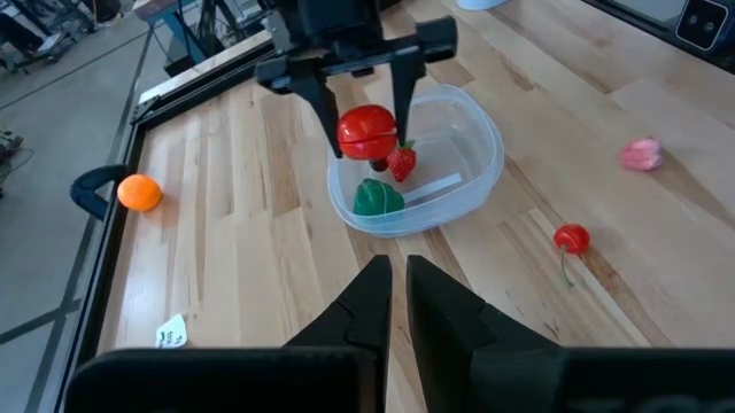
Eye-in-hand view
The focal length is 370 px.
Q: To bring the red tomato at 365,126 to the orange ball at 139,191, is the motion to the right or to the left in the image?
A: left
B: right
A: A
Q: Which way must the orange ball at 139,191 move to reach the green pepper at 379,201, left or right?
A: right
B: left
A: A
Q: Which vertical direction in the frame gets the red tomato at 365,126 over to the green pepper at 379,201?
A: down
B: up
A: A
